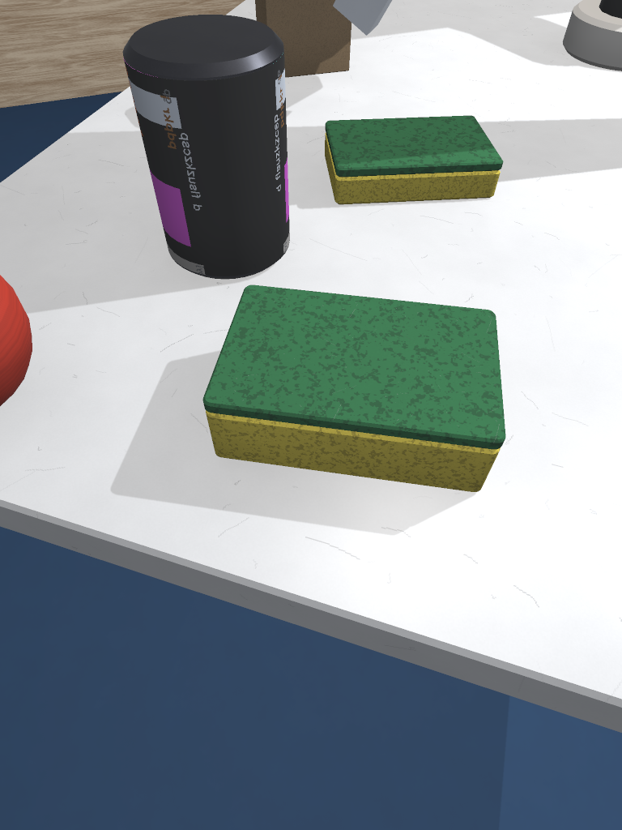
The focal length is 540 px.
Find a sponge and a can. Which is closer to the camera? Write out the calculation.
Sponge: pixel (410, 160), depth ~ 35.0 cm
Can: pixel (215, 139), depth ~ 24.7 cm
Comparison: 24.7 < 35.0
Closer: can
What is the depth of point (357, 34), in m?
0.577
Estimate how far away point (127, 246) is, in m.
0.332
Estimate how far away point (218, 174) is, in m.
0.260
